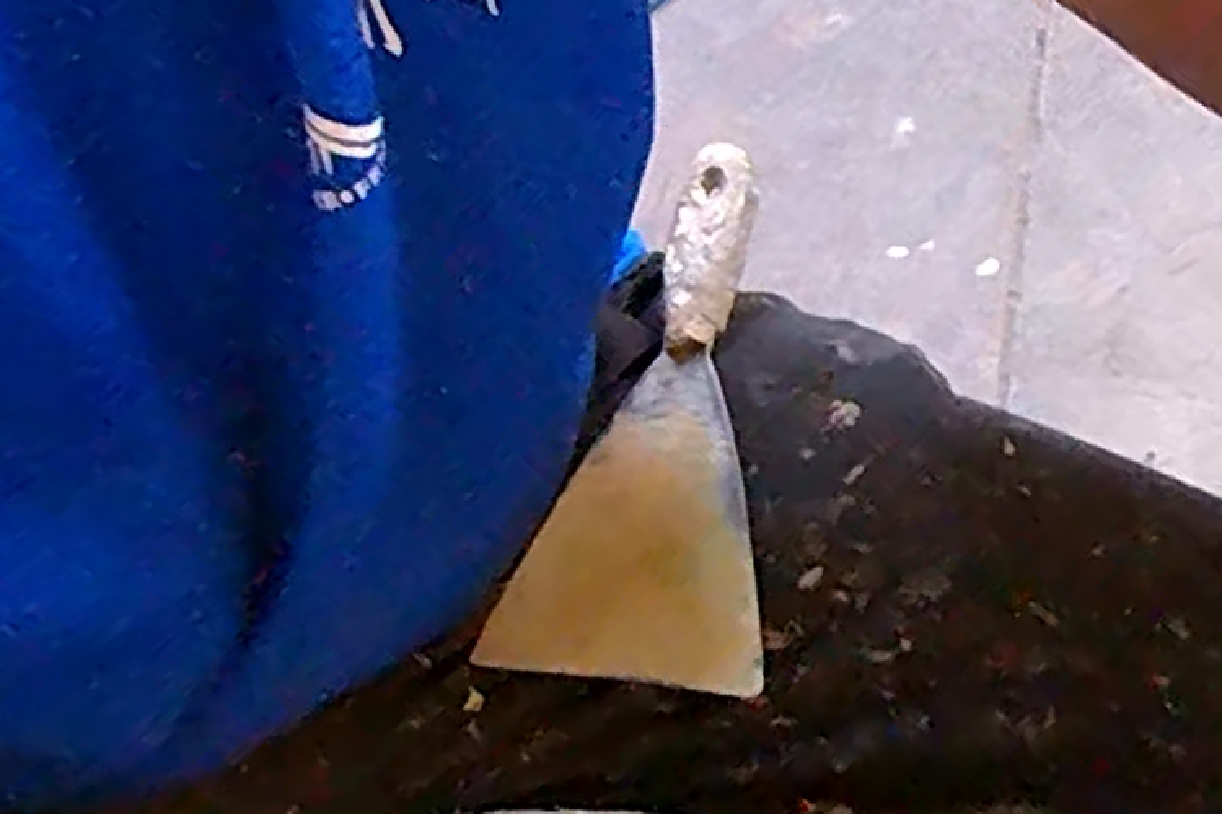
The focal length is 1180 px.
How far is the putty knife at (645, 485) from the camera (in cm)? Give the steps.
Opposite edges: (715, 143), (712, 696)
Real span across the line of sight ≈ 19.9 cm
Span in the image = √((715 − 712)² + (696 − 143)²) = 553 px
Distance from the camera = focal length × real span / span in the image = 1180 × 19.9 / 553 = 42.5 cm
